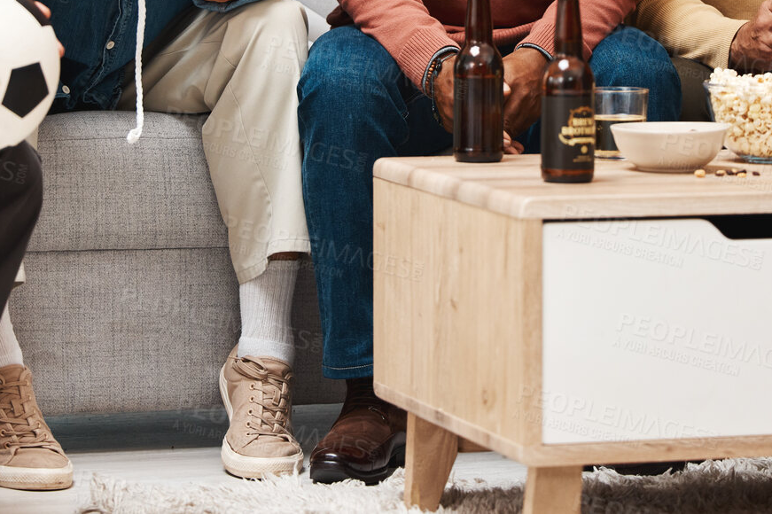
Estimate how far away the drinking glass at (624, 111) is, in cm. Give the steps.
Opposite edges: (620, 86), (620, 158)
Real size ≈ 8.7 cm
Apparent size = 158 - 86 = 72 px
Focal length ≈ 3570 px
Depth = focal length · real size / apparent size = 3570 · 8.7 / 72 = 431.4 cm
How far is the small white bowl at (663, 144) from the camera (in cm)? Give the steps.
Opposite edges: (611, 129), (727, 129)
Real size ≈ 13.6 cm
Apparent size = 727 - 611 = 116 px
Depth = focal length · real size / apparent size = 3570 · 13.6 / 116 = 418.6 cm
